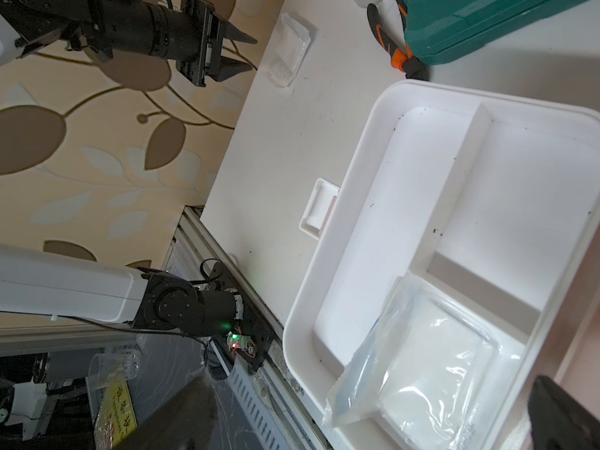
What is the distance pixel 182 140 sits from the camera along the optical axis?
2.369 feet

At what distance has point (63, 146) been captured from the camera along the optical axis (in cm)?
63.5

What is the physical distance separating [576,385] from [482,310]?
56 millimetres

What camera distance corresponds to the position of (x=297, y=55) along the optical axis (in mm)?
539

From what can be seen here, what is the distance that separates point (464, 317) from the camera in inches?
6.30

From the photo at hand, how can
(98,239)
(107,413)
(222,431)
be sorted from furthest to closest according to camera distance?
(107,413)
(98,239)
(222,431)

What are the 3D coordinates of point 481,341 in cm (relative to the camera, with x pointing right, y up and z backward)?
(9.9, -5.9, -15.7)

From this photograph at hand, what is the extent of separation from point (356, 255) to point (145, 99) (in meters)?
0.58

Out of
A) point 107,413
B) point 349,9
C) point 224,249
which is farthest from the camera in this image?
point 107,413

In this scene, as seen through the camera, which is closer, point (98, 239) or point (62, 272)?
point (62, 272)

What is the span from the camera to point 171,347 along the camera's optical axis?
0.69m

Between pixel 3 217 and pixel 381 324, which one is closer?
pixel 381 324

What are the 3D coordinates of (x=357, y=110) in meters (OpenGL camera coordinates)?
(0.080, 0.143, -0.412)

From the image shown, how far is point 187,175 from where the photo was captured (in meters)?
0.76

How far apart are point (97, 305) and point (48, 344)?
433 mm

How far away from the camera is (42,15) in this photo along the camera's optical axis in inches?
13.59

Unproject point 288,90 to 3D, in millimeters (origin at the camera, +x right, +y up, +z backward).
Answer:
(-14, 212, -542)

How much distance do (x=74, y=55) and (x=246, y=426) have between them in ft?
1.96

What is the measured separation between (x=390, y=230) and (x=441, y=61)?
228 millimetres

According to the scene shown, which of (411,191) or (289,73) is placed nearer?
(411,191)

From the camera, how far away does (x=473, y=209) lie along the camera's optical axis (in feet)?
0.55

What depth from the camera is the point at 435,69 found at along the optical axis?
33.2 centimetres

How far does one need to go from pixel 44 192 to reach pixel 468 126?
0.72m
